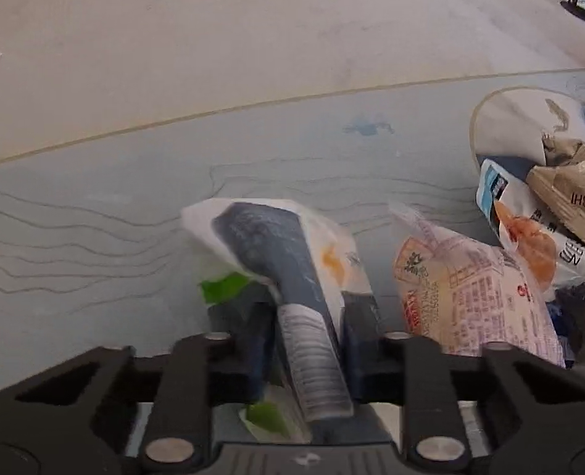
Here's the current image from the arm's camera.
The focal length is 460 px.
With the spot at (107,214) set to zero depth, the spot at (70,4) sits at 14 centimetres.
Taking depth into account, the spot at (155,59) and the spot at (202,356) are 28 centimetres apart.
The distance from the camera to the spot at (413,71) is 35 centimetres.
